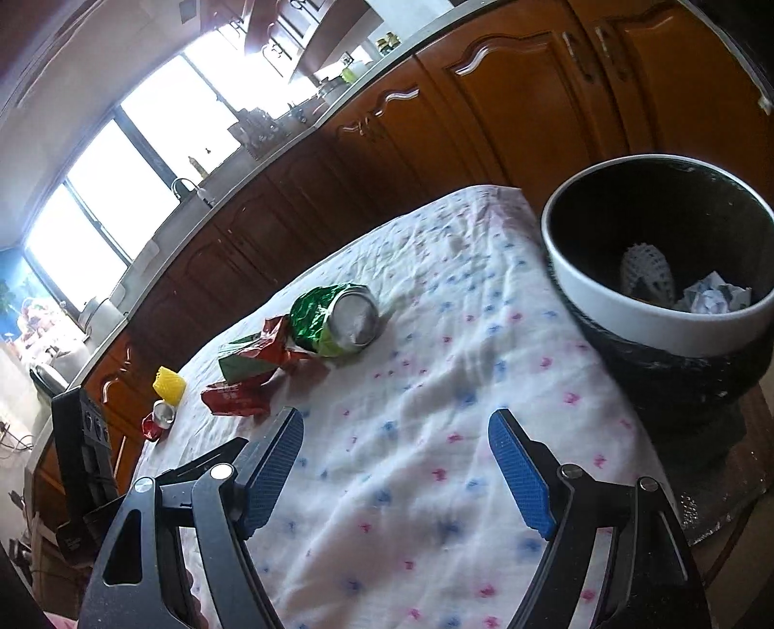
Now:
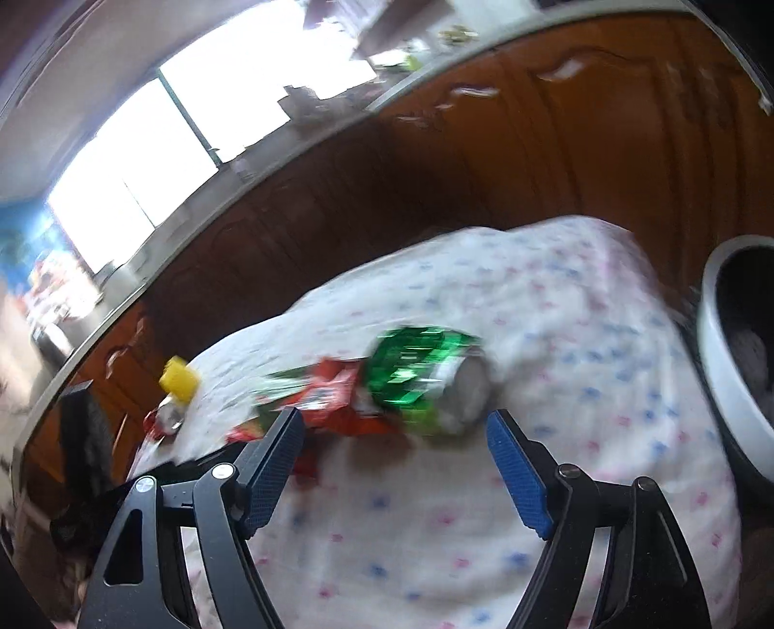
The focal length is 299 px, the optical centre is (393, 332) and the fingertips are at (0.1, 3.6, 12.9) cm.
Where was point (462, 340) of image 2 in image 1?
[350, 286]
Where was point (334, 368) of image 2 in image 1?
[270, 326]
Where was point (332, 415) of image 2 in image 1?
[263, 351]
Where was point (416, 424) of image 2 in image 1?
[323, 349]
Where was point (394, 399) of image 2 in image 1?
[307, 335]
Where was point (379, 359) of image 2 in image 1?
[300, 313]
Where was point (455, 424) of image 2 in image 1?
[348, 344]
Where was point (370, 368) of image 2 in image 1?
[294, 320]
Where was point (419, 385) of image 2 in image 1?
[322, 322]
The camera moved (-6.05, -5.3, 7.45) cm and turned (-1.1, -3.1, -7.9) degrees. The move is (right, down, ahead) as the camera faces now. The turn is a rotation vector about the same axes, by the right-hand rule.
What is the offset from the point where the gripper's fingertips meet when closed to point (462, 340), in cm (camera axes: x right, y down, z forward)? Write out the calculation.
Match in image 1: (350, 286)
Lens distortion: small
With the camera's turn undone = (350, 286) rotated by (1.1, 3.1, 7.9) degrees = (373, 276)
Shift in x = 373 - 462 = -89 px
Pixels from centre = 373 - 393 = -20 px
Depth = (focal length * move right - pixels from centre * move ahead) / shift = (299 * (-6.05) - (-20) * 7.45) / (-89) = (-1808.95 - (-149)) / (-89) = -1659.95 / (-89) = 18.7 cm
Right of the camera = (x - centre x) * depth / focal length = (462 - 393) * 18.7 / 299 = 4.3 cm
Down from the camera = (y - centre y) * depth / focal length = (340 - 332) * 18.7 / 299 = 0.5 cm
From the fingertips = (right, down, depth) - fingertips = (4.3, 0.5, 18.7) - (0.1, 3.6, 12.9) = (4.2, -3.1, 5.8) cm
Would closing now pinch that exact spot? no
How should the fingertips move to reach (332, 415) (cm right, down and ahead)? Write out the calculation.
Match in image 1: (263, 351)
Lens distortion: small
With the camera's turn undone = (263, 351) rotated by (1.1, 3.1, 7.9) degrees = (281, 328)
Shift in y = 328 - 415 = -87 px
Pixels from centre = 328 - 332 = -4 px
Depth = (focal length * move down - pixels from centre * move ahead) / shift = (299 * (-5.3) - (-4) * 7.45) / (-87) = (-1584.7 - (-29.8)) / (-87) = -1554.9 / (-87) = 17.9 cm
Right of the camera ~ -3.8 cm
Down from the camera ~ 5.2 cm
From the fingertips = (right, down, depth) - fingertips = (-3.8, 5.2, 17.9) - (0.1, 3.6, 12.9) = (-3.9, 1.6, 5.0) cm
Would closing now pinch that exact spot? no
